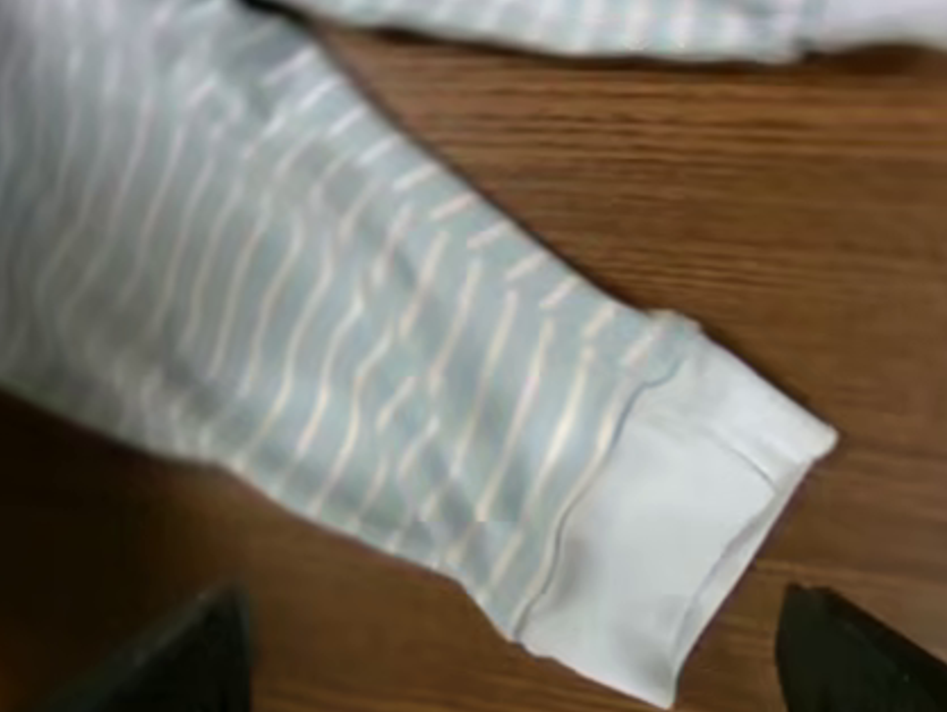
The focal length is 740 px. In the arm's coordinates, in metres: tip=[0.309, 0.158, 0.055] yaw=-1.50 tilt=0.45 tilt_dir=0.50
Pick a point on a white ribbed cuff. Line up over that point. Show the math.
White ribbed cuff: at (717, 450)
Where the gripper would land: (593, 500)
Gap right in the picture ≈ 0.026 m
Gap up in the picture ≈ 0.012 m
Picture right, in the arm's axes = (cos(yaw), sin(yaw)) = (cos(-1.50), sin(-1.50)) = (0.071, -0.997)
Picture up, in the arm's axes = (-sin(yaw), cos(yaw)) = (0.997, 0.071)
Move = gap right * picture right + gap up * picture up = 0.026 * (0.071, -0.997) + 0.012 * (0.997, 0.071) = (0.014, -0.025) m
Goal = tip + move = (0.309, 0.158) + (0.014, -0.025) = (0.323, 0.133) m
Length of the move = sqrt(0.014^2 + (-0.025)^2) = 0.029 m
Lined up before the move (within 0.02 m)? 0.029 >= 0.02, so no
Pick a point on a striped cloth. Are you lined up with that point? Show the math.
Striped cloth: at (134, 216)
Where the gripper would land: (593, 500)
Gap right in the picture ≈ -0.117 m
Gap up in the picture ≈ 0.064 m
Picture right, in the arm's axes = (cos(yaw), sin(yaw)) = (cos(-1.50), sin(-1.50)) = (0.071, -0.997)
Picture up, in the arm's axes = (-sin(yaw), cos(yaw)) = (0.997, 0.071)
Move = gap right * picture right + gap up * picture up = -0.117 * (0.071, -0.997) + 0.064 * (0.997, 0.071) = (0.056, 0.121) m
Goal = tip + move = (0.309, 0.158) + (0.056, 0.121) = (0.365, 0.279) m
Length of the move = sqrt(0.056^2 + 0.121^2) = 0.133 m
Lined up (within 0.02 m)? 0.133 >= 0.02, so no
